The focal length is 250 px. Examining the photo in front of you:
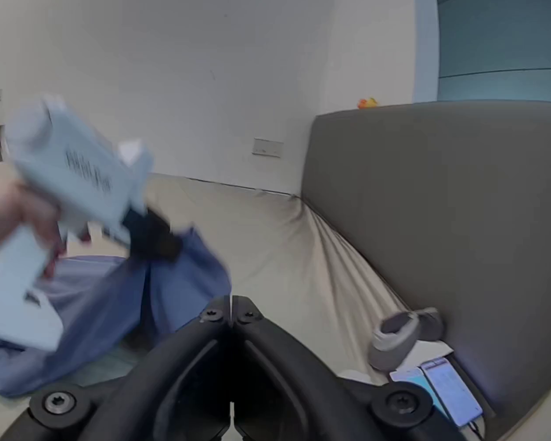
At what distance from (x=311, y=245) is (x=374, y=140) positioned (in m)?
0.399

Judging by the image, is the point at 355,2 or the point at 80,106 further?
the point at 80,106

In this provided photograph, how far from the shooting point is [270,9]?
1137 mm

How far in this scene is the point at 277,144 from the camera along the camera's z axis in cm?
143.6

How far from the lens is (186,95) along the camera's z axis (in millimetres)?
1243

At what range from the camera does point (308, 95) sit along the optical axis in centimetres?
136.5

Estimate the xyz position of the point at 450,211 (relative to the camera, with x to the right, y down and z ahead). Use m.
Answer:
(0.371, -0.008, 0.451)

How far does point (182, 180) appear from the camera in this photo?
1.332 metres

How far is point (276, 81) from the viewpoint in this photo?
4.284 ft

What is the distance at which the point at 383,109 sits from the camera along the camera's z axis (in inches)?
27.67

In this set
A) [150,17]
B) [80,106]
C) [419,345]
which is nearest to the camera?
[419,345]

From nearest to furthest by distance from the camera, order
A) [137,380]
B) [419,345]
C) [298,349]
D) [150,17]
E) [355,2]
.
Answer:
[137,380], [298,349], [419,345], [355,2], [150,17]

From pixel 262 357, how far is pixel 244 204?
1076 mm

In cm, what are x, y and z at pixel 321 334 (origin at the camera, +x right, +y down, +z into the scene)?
(9.2, 21.4, 44.1)

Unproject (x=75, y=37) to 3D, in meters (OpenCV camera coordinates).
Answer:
(-1.245, -1.169, 0.925)

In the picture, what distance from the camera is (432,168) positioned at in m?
0.505

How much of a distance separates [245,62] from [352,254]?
117.9cm

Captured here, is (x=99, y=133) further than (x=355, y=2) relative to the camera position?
Yes

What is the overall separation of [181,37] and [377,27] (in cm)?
107.2

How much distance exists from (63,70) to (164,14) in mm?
776

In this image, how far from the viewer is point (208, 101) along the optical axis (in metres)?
1.280

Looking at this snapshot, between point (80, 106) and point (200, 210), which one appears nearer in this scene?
point (200, 210)

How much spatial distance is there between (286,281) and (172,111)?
1191mm
